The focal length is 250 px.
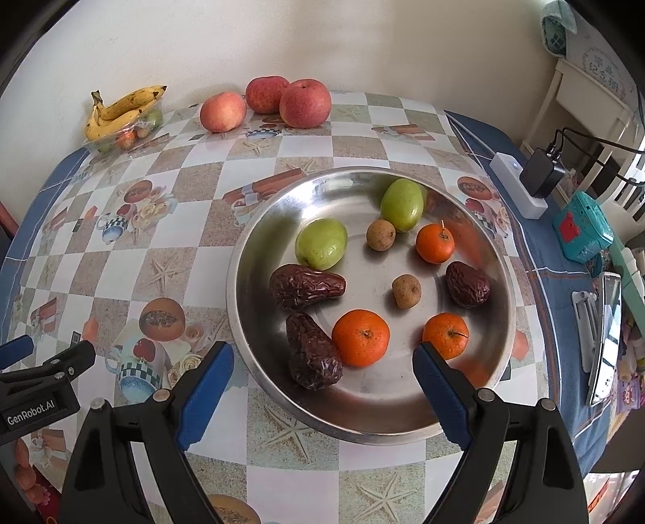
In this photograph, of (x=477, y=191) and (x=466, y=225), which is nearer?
(x=466, y=225)

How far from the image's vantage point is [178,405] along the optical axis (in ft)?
0.203

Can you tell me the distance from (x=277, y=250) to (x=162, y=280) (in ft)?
0.383

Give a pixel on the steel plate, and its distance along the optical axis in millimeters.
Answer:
(258, 226), 192 millimeters

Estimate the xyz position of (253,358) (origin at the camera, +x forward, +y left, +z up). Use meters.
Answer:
(0.143, 0.042, -0.050)

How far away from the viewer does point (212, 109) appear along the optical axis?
27.3cm

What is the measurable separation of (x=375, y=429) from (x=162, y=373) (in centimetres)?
16.8

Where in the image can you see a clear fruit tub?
(133,131)

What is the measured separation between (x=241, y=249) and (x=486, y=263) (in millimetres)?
212

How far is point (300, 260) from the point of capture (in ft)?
0.637

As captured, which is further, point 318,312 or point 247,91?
point 247,91

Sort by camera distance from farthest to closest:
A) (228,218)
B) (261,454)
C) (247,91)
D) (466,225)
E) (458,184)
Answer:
(247,91)
(458,184)
(228,218)
(466,225)
(261,454)

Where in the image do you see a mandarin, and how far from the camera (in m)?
[361, 337], 0.151 m

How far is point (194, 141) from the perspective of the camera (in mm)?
302

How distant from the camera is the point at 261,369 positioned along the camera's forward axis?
5.51 inches

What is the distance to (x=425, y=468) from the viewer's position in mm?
134

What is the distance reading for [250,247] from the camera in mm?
185

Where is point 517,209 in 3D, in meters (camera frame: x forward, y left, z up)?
(0.265, -0.283, 0.098)

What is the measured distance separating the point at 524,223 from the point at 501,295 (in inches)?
6.46

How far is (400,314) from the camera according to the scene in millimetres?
193
